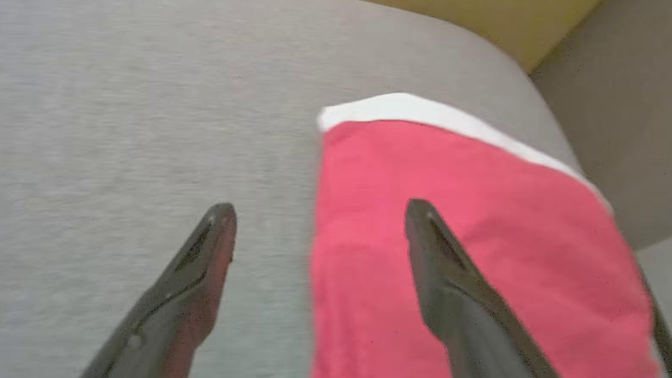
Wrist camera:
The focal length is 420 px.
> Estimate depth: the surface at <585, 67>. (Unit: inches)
19.3
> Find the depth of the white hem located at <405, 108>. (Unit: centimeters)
24.5
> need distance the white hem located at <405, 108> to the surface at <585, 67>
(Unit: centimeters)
35.8
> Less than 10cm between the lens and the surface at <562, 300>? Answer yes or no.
No
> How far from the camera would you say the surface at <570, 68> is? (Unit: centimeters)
50.8
